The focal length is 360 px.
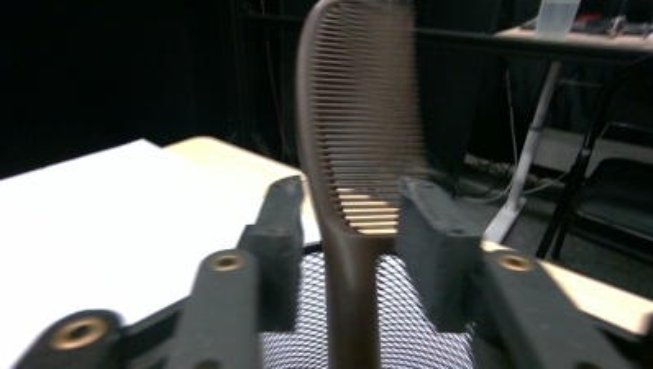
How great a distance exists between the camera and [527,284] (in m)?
0.063

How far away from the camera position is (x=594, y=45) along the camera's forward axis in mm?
737

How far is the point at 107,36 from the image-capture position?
3.516ft

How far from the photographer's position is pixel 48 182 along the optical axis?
37.4 centimetres

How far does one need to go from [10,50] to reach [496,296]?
1.236 metres

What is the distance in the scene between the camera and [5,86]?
905 millimetres

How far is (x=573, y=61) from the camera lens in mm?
753

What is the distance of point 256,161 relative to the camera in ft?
1.589

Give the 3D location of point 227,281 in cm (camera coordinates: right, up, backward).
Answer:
(-1.8, -1.8, -6.4)

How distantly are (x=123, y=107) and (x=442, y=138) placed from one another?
1.226 meters

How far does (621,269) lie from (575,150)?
1.439 feet

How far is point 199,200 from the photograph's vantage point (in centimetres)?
35.4

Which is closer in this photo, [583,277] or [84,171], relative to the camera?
[583,277]

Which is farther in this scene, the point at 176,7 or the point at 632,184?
the point at 176,7

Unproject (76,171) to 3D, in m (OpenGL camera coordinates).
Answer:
(-0.286, 0.015, -0.398)

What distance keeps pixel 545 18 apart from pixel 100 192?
1053 mm

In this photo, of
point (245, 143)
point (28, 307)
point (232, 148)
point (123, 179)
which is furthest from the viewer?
point (245, 143)

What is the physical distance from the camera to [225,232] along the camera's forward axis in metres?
0.310

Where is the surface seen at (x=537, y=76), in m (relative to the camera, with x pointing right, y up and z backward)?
(0.841, 0.433, -1.430)

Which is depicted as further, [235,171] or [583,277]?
[235,171]

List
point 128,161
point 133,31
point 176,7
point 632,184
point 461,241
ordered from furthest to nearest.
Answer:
point 176,7, point 133,31, point 632,184, point 128,161, point 461,241

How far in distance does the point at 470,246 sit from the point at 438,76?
1486 millimetres

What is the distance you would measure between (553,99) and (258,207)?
4.532 ft
